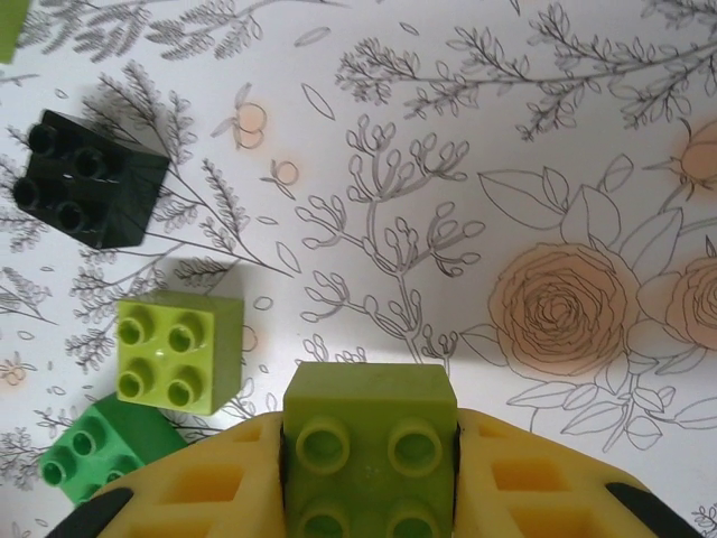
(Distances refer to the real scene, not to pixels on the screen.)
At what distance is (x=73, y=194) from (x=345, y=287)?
0.084 metres

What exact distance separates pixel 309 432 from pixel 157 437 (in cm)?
9.3

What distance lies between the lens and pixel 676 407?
0.120 m

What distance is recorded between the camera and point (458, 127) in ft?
0.403

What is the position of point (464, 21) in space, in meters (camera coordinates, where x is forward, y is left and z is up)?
(0.119, -0.028, 0.068)

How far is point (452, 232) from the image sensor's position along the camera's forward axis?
12.7 centimetres

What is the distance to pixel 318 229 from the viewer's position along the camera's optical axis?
13.4 cm

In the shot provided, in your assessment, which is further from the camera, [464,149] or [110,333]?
[110,333]

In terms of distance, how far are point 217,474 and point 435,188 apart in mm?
91

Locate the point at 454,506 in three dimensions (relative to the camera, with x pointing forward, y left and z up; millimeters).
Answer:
(76, -16, -42)

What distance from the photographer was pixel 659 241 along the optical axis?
4.59 inches

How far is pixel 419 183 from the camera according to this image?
127 millimetres

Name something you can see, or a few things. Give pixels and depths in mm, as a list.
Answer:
- light green brick (368, 409): 79 mm

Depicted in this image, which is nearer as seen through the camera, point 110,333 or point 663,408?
point 663,408

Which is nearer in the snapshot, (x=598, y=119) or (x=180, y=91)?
(x=598, y=119)

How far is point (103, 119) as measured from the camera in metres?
0.143

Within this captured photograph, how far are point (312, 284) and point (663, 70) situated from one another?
0.112 metres

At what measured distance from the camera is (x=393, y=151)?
0.417 ft
